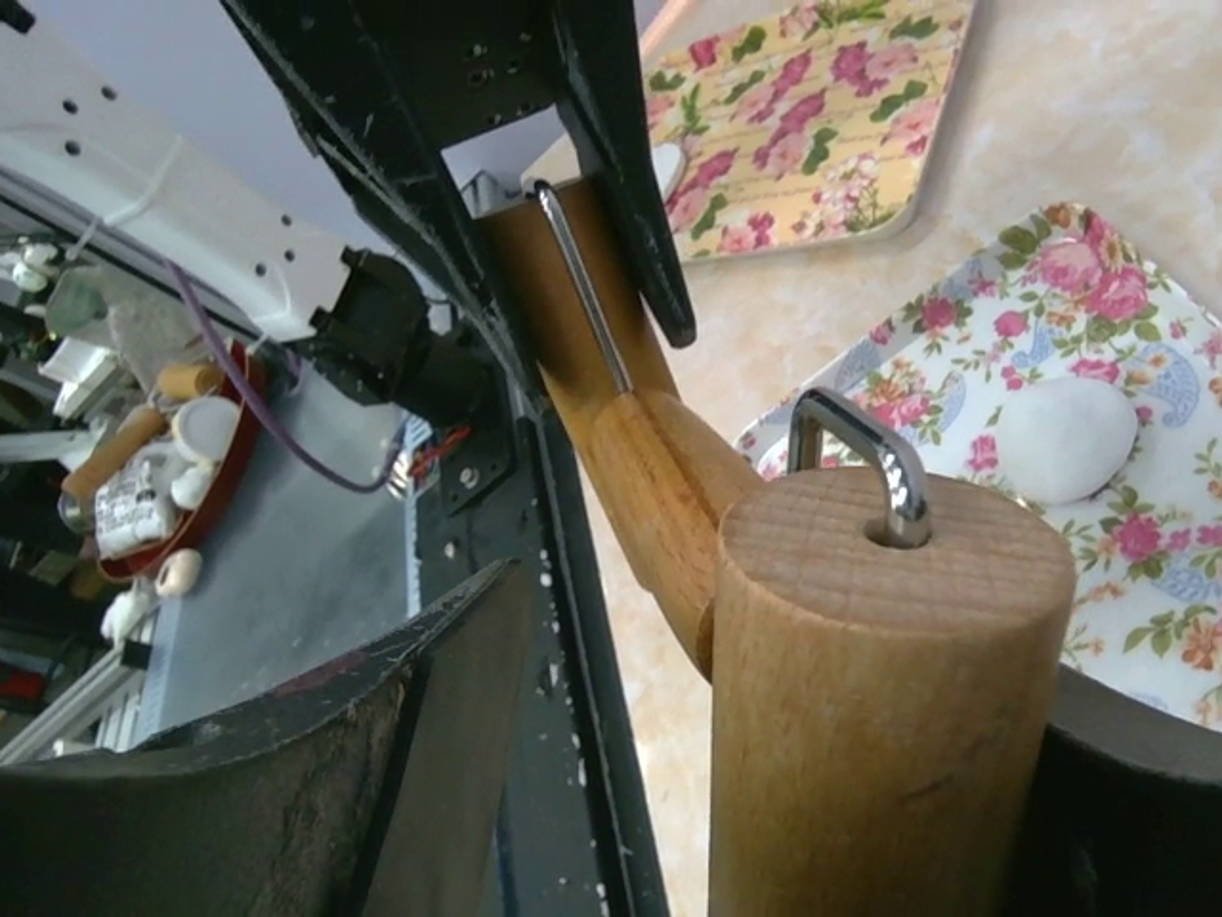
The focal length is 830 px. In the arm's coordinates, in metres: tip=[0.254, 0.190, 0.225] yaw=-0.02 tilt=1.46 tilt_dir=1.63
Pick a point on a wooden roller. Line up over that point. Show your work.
Wooden roller: pixel (863, 591)
Spot straight below the gripper: (698, 578)
Gap right in the image ≈ 0.052 m
Gap up in the image ≈ -0.033 m
Image right, in the arm's axes = (cos(yaw), sin(yaw)) = (cos(-0.02), sin(-0.02)) = (1.000, -0.020)
Image up, in the arm's axes = (-sin(yaw), cos(yaw)) = (0.020, 1.000)
Move = gap right × image right + gap up × image up = 0.052 × (1.000, -0.020) + (-0.033) × (0.020, 1.000) = (0.051, -0.034) m
Target = tip + move = (0.254, 0.190) + (0.051, -0.034) = (0.305, 0.156) m
Distance to move = √(0.051² + (-0.034)²) = 0.061 m
Lined up before the move (within 0.02 m)? 0.061 ≥ 0.02, so no
